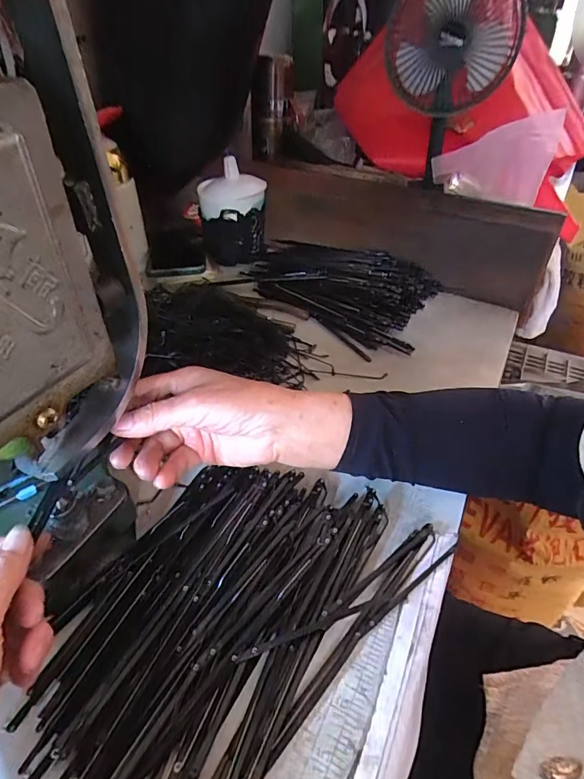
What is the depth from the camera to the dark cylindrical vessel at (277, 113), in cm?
58.0
